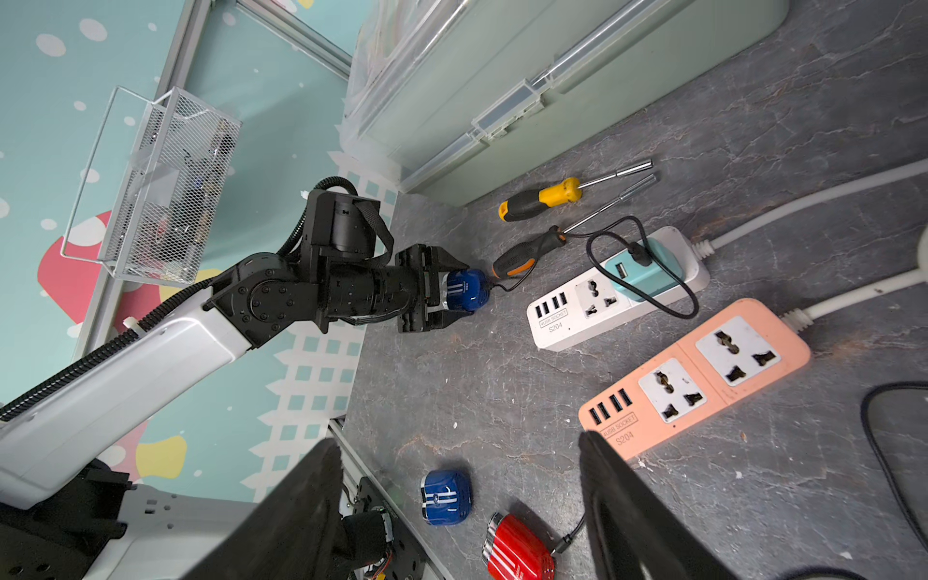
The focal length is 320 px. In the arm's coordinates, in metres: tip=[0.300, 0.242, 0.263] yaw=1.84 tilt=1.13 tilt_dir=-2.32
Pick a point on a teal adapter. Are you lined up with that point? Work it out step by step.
Teal adapter: pixel (649, 279)
Where the gripper would land if lowered straight down: (701, 449)
Gap right in the picture: about 0.012 m (measured parallel to the ground, though from here the point appears left of the landing spot)
Gap up in the picture: about 0.105 m
Picture right, in the arm's axes = (cos(yaw), sin(yaw)) = (cos(1.84), sin(1.84)) = (-0.266, 0.964)
Picture up, in the arm's axes = (-sin(yaw), cos(yaw)) = (-0.964, -0.266)
Move = gap right * picture right + gap up * picture up = 0.012 * (-0.266, 0.964) + 0.105 * (-0.964, -0.266) = (-0.104, -0.016) m
Target = tip + move = (0.300, 0.242) + (-0.104, -0.016) = (0.196, 0.226) m
Distance to move = sqrt((-0.104)^2 + (-0.016)^2) = 0.105 m
Lined up (within 0.02 m)? 0.105 >= 0.02, so no
